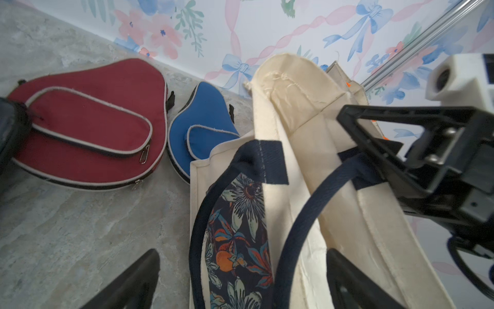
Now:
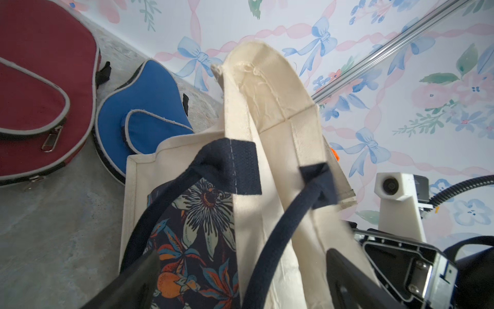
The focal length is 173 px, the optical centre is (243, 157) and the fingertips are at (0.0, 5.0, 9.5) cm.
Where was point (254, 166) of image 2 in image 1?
[281, 160]
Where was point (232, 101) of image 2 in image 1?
[260, 109]
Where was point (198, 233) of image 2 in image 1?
[243, 220]
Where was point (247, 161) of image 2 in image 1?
[274, 156]
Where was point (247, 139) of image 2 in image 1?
[274, 139]
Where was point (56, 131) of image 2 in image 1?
[146, 149]
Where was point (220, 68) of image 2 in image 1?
[249, 84]
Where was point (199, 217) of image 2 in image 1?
[243, 207]
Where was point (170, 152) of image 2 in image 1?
[219, 156]
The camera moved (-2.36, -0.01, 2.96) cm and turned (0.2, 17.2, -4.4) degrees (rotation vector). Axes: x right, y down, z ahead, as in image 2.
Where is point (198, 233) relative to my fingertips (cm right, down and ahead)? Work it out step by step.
In image 1: (243, 220)
Lens distortion: small
With the camera's turn undone = (243, 220) rotated by (-0.2, -17.2, 4.4) degrees = (184, 222)
Parallax in x = 184 − 198 = -14 px
Pixels from centre = 184 − 243 = -59 px
Depth = (focal length × move right − pixels from centre × move ahead) ÷ parallax = (173 × (-2.36) − (-59) × 2.96) ÷ (-14) = (-408.28 − (-174.64)) ÷ (-14) = -233.64 ÷ (-14) = 16.7 cm
Right of the camera ≈ -4.3 cm
Down from the camera ≈ 6.8 cm
Offset = (right, down, depth) − fingertips = (-4.3, 6.8, 16.7) − (0.0, 5.0, 9.5) = (-4.3, 1.8, 7.2) cm
Is that point where the fingertips would close? no
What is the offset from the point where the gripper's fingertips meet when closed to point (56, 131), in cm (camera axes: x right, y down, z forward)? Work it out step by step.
In image 1: (146, 149)
Lens distortion: small
With the camera's turn undone = (146, 149) rotated by (-0.2, -17.2, 4.4) degrees = (62, 136)
Parallax in x = 62 − 56 = 6 px, too small to triangulate
Estimated depth ≈ 19.5 cm
Right of the camera ≈ -21.2 cm
Down from the camera ≈ -2.8 cm
Offset = (right, down, depth) − fingertips = (-21.2, -2.8, 19.5) − (0.0, 5.0, 9.5) = (-21.2, -7.8, 10.0) cm
Is that point where the fingertips would close? no
